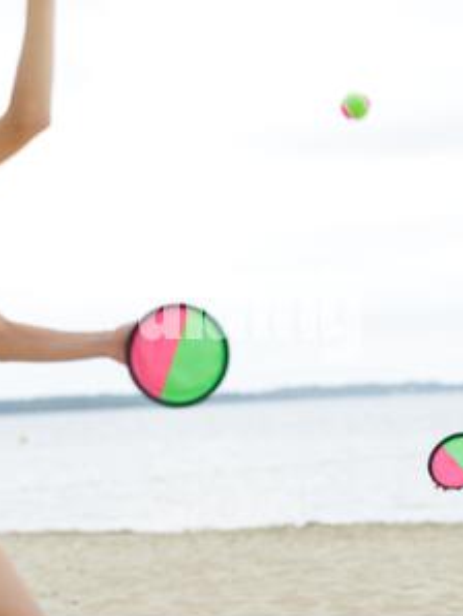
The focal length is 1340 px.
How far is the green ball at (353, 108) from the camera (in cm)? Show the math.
Endpoints: (340, 106), (370, 106)
Actual size ~ 17.7 cm
Size in pixels = 370 - 340 = 30 px
Distance from the camera = focal length * actual size / size in pixels = 1340 * 17.7 / 30 = 790.6 cm
